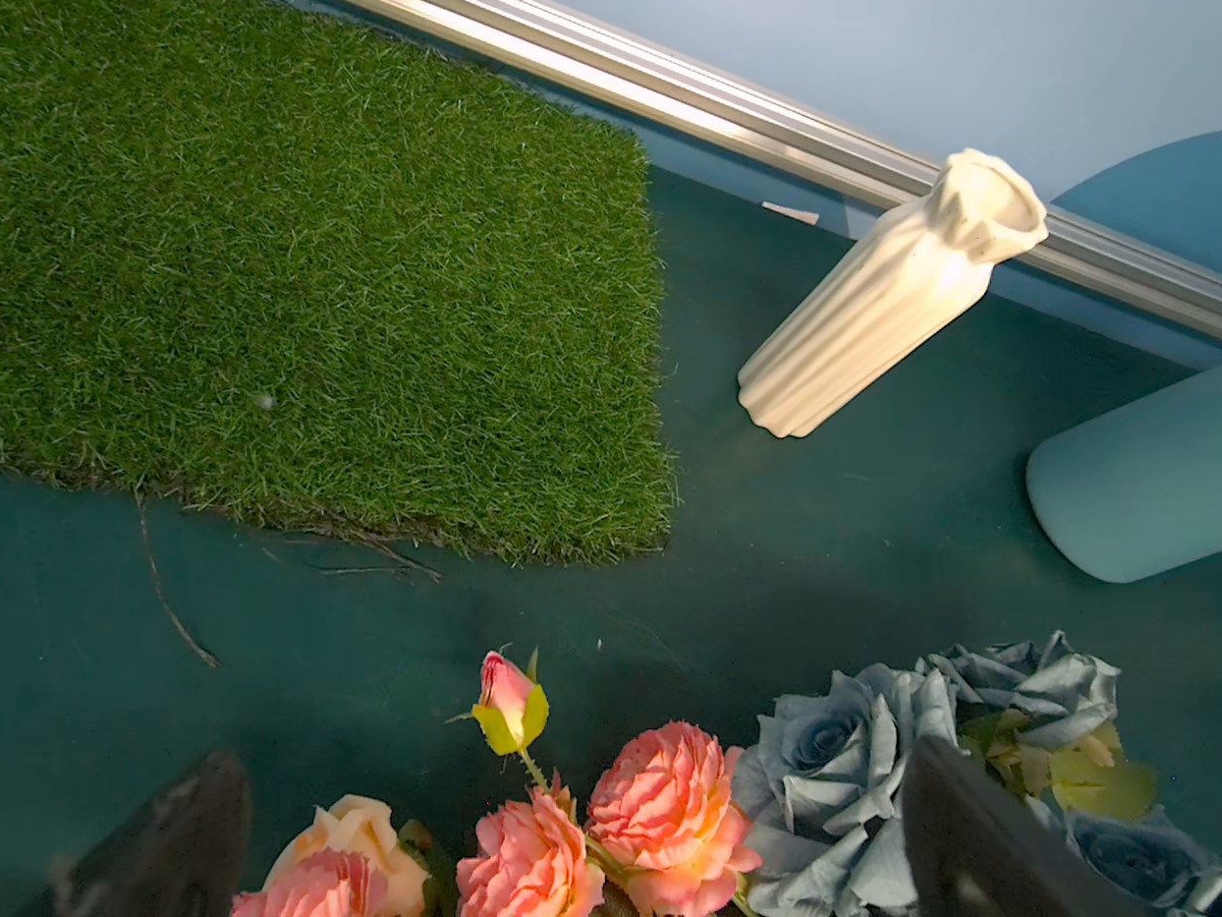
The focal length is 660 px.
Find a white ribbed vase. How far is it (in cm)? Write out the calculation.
Location: (910, 275)
Endpoints: (848, 251), (924, 340)
Size in the image = √((924 − 848)² + (340 − 251)²) = 117 px
Real size ≈ 5.2 cm
Distance = focal length × real size ÷ size in the image = 660 × 5.2 ÷ 117 = 29.3 cm
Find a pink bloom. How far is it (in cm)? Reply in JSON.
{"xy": [667, 825], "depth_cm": 24.4}
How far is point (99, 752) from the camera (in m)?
0.25
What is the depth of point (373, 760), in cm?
27.6
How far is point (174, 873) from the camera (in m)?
0.08
